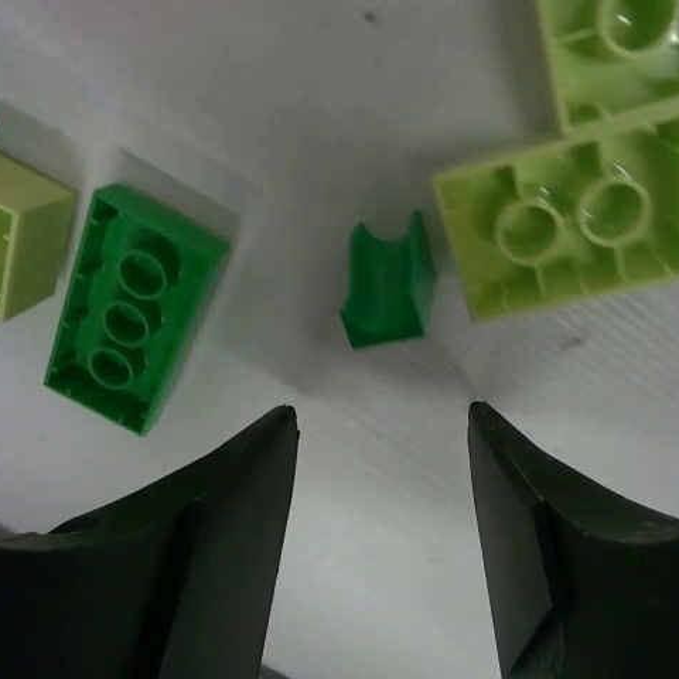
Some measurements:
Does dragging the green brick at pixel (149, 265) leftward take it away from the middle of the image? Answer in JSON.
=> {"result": "yes"}
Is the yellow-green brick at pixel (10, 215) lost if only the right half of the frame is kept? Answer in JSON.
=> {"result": "yes"}
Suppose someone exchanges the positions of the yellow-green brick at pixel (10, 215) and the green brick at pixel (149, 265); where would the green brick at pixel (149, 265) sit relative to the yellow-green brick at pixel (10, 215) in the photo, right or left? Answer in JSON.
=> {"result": "left"}
